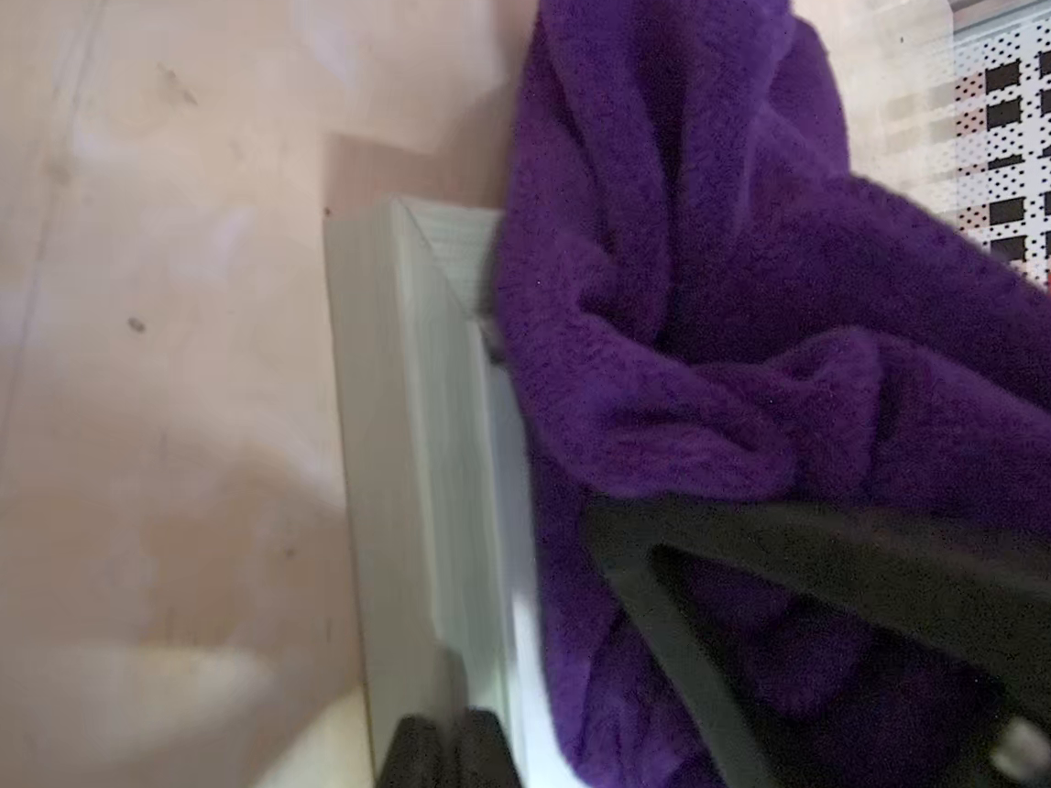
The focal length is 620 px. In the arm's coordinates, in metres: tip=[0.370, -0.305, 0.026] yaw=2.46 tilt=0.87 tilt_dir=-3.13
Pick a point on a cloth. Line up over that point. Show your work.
Cloth: pixel (742, 329)
Going straight down, the gripper lands at: (376, 710)
Offset right in the image: about 0.048 m
Offset up in the image: about 0.062 m
Image right, in the arm's axes = (cos(yaw), sin(yaw)) = (cos(2.46), sin(2.46)) = (-0.777, 0.630)
Image up, in the arm's axes = (-sin(yaw), cos(yaw)) = (-0.630, -0.777)
Move = offset right * image right + offset up * image up = 0.048 * (-0.777, 0.630) + 0.062 * (-0.630, -0.777) = (-0.076, -0.018) m
New position = tip + move = (0.370, -0.305) + (-0.076, -0.018) = (0.294, -0.323) m
Distance to move = sqrt((-0.076)^2 + (-0.018)^2) = 0.078 m
Lined up before moving (within 0.02 m)? 0.078 >= 0.02, so no
